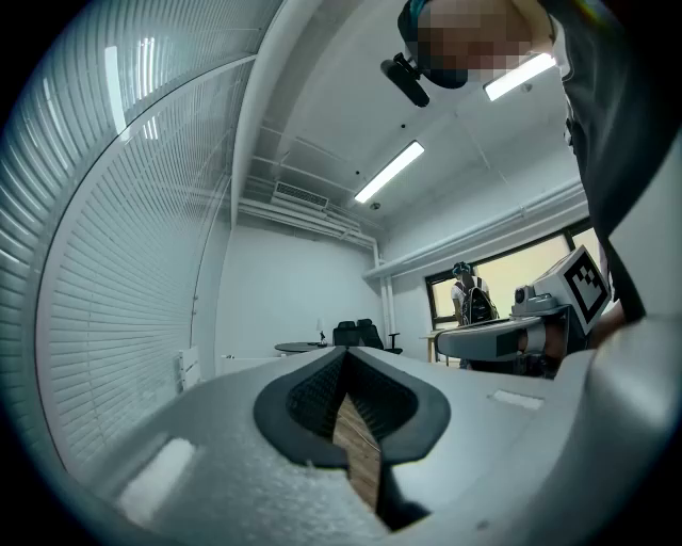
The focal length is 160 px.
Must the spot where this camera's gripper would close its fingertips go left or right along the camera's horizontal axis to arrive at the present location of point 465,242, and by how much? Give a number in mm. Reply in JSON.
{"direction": "right", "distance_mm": 1844}

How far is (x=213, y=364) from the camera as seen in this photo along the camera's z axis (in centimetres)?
155.1

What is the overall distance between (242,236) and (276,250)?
2.121 ft

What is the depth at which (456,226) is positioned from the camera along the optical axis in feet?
8.07

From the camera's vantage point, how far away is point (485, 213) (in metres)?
2.06

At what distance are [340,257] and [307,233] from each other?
0.90 meters

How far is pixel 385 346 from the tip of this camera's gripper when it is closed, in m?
3.73

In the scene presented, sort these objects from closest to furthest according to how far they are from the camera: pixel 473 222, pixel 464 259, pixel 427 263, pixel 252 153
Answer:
pixel 252 153 < pixel 473 222 < pixel 464 259 < pixel 427 263

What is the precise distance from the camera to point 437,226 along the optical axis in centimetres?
276.1

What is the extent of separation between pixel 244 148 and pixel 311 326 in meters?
2.75

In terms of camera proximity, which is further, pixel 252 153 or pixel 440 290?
pixel 440 290

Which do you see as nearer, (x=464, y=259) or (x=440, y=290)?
(x=464, y=259)

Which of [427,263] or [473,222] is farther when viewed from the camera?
[427,263]

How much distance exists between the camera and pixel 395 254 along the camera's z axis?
11.424 ft

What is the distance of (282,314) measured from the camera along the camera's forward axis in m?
2.48

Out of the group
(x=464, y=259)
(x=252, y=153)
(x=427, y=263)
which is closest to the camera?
(x=252, y=153)

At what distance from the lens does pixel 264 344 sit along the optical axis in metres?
2.16

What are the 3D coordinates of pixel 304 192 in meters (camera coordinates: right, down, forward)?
(-0.626, -1.208, 2.411)

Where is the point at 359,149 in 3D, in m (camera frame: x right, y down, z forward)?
(0.261, -1.861, 2.201)

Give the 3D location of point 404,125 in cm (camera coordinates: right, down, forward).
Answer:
(88.2, -204.8, 177.6)

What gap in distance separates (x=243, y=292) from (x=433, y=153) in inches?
149.48

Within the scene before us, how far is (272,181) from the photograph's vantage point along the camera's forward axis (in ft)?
8.04

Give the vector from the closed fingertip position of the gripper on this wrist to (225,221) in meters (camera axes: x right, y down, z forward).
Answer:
(-1.464, -0.624, 1.576)

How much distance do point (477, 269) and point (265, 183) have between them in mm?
4071

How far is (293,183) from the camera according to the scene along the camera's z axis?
9.036 ft

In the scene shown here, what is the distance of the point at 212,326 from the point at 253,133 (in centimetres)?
241.7

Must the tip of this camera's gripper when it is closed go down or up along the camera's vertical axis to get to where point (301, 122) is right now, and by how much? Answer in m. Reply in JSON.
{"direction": "up", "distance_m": 2.023}
